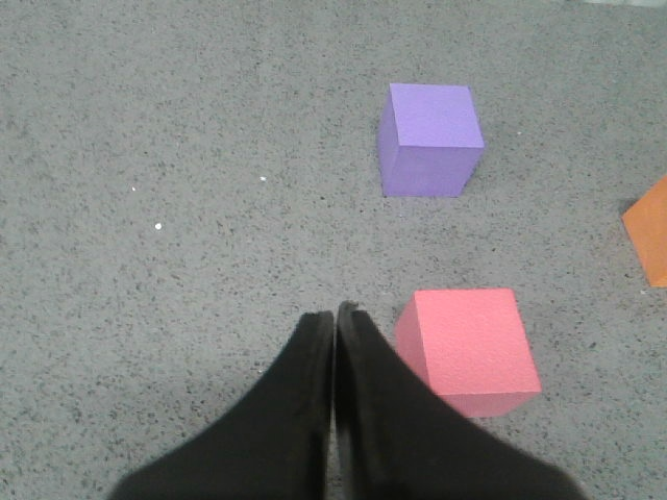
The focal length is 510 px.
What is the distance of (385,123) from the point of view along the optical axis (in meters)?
0.400

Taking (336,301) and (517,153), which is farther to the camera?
(517,153)

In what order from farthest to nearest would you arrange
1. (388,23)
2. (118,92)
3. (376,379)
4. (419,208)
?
1. (388,23)
2. (118,92)
3. (419,208)
4. (376,379)

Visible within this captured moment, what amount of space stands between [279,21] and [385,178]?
8.48 inches

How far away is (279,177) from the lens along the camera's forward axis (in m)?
0.401

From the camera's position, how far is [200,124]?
422 mm

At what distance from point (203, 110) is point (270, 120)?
2.21 inches

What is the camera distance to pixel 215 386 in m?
0.311

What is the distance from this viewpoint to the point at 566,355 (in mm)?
344

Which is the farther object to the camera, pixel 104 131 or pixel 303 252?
pixel 104 131

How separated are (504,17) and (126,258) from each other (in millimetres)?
446

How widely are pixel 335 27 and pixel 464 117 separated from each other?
202 mm

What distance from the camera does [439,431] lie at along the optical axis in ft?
0.227

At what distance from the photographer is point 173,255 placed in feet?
1.166

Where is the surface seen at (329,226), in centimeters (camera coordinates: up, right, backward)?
(0.0, -0.3, -38.1)

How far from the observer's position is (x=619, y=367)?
13.53 inches

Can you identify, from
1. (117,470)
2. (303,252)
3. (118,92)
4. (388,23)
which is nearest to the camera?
(117,470)

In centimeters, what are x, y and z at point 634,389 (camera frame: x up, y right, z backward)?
(-10.6, 19.6, -33.6)

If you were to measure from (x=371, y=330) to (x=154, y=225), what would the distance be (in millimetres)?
295

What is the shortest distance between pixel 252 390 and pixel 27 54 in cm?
47.5

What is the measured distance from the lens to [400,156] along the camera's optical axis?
0.361 meters

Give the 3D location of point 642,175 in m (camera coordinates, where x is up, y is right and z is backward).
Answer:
(0.044, 0.263, -0.440)

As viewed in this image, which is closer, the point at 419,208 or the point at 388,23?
the point at 419,208
